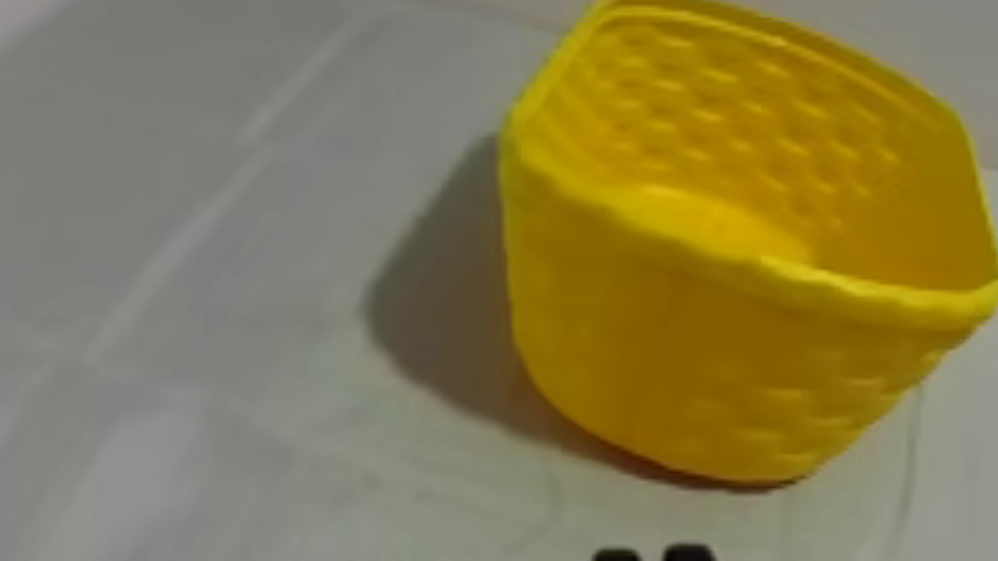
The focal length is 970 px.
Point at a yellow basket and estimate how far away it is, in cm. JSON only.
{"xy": [739, 273], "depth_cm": 30.0}
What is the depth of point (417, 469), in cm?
35.2
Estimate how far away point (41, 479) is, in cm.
29.6
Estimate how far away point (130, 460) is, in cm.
31.5
